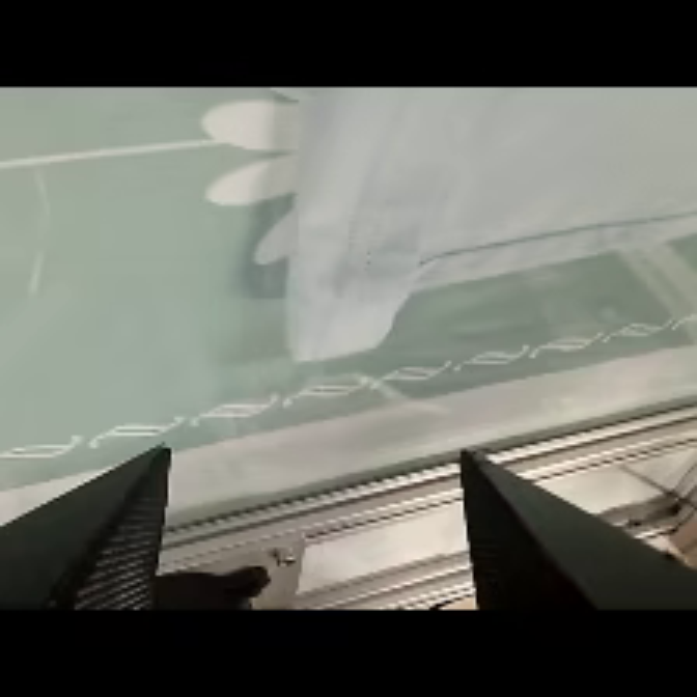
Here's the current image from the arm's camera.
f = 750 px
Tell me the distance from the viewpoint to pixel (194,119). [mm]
187 mm
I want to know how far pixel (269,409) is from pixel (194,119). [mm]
130 mm
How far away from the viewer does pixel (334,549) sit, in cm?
40.7 cm
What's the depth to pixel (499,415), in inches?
14.0 in
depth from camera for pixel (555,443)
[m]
0.396 m
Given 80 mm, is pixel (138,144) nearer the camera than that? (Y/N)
N
